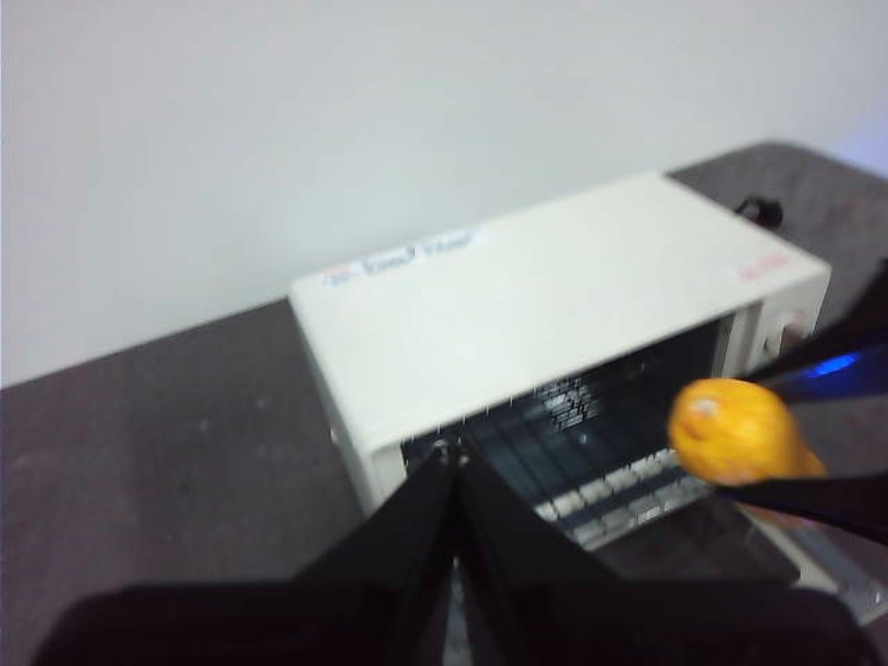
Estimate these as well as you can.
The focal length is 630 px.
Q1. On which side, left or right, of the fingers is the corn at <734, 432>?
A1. Right.

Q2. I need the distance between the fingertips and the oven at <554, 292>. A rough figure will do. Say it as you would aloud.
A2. Thirty-five centimetres.

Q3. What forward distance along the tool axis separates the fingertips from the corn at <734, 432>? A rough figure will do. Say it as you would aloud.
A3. Ten centimetres.

